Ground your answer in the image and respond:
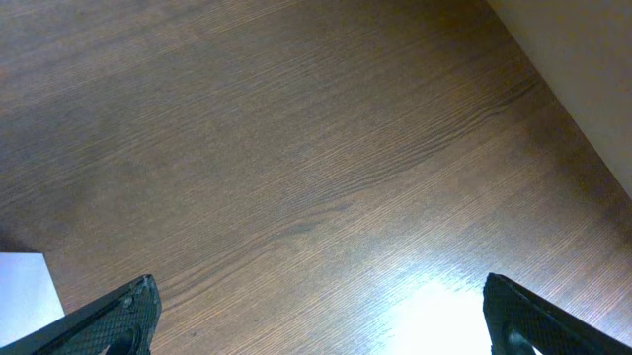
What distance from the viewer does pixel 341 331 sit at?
1.140 ft

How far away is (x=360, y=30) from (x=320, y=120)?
6.12 inches

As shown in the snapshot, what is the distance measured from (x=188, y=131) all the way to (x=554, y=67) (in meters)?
0.525

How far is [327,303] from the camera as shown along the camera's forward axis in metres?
0.353

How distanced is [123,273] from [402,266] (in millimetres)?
304

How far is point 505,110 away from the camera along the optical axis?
1.503 ft

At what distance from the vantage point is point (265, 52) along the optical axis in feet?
1.369

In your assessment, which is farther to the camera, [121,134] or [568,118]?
[568,118]

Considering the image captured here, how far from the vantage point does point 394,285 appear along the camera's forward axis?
370 millimetres

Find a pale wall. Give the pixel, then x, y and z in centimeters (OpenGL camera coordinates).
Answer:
(583,59), at (37.1, 16.1, -43.6)

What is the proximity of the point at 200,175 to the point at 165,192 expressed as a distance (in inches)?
1.66

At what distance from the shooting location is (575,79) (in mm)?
455

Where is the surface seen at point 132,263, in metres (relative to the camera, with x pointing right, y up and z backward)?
(-0.187, -0.091, -0.330)

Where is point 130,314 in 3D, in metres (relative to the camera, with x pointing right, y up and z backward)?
(-0.047, -0.035, -0.081)

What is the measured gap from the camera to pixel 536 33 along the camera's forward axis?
472mm

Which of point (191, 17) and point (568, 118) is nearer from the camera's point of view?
point (191, 17)

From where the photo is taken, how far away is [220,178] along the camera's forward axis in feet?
1.204
